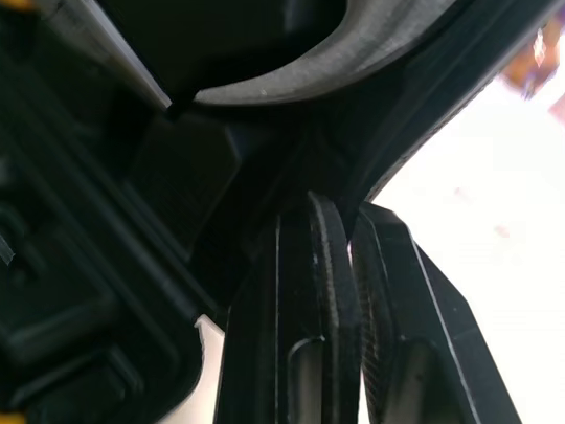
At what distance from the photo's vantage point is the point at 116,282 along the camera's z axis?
4.71 inches

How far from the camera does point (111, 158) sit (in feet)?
0.413

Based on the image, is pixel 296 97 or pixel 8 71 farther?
pixel 8 71

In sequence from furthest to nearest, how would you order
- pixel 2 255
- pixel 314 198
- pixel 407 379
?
pixel 2 255 → pixel 314 198 → pixel 407 379

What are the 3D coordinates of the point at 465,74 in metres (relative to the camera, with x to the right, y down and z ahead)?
(0.031, -0.023, 0.070)

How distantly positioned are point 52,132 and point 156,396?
8.6cm

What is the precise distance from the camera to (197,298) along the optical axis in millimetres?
117

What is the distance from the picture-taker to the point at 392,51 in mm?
73

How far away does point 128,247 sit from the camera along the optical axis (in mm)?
121

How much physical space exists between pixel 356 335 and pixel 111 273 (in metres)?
0.086

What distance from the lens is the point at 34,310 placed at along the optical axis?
113 millimetres

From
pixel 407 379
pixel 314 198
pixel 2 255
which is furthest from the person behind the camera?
pixel 2 255

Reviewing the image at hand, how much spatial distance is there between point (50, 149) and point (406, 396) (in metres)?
0.122

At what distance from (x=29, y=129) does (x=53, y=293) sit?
5.2 cm

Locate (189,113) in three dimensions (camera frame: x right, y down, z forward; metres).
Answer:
(-0.024, -0.026, 0.109)

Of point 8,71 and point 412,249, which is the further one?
point 8,71

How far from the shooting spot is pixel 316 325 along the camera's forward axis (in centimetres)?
6.0

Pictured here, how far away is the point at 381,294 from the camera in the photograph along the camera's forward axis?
6.4 centimetres

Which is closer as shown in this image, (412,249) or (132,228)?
(412,249)

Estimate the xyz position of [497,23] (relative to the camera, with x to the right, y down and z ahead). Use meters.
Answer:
(0.035, -0.030, 0.065)

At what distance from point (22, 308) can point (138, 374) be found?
3.6 centimetres

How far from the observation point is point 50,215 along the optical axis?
0.406 feet

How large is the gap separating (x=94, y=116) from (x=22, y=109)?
2.5 cm
